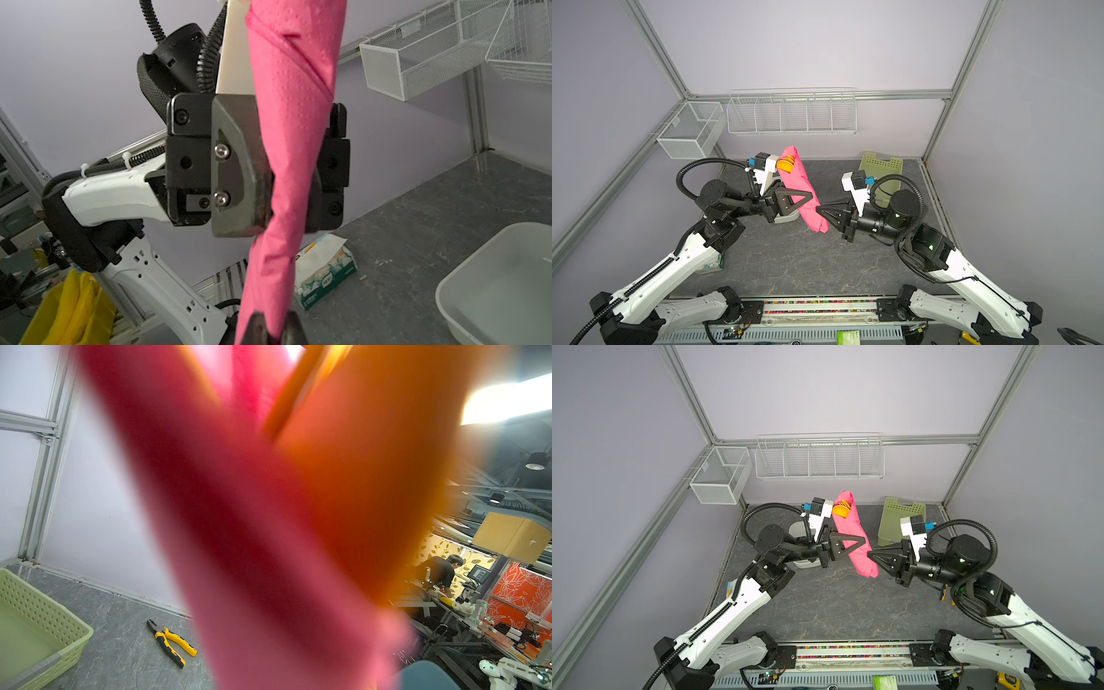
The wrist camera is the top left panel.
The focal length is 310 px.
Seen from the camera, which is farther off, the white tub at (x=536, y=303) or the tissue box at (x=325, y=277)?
That's the tissue box.
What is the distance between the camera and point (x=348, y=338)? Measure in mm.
Close to 587 millimetres.
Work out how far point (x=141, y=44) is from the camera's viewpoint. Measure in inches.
Roughly 24.4 inches from the viewpoint.
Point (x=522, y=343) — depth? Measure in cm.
Estimated at 47.8 centimetres.
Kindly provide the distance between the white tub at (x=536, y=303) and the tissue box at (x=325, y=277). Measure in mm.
Just about 343 millimetres.
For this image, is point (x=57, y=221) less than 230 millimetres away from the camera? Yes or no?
No
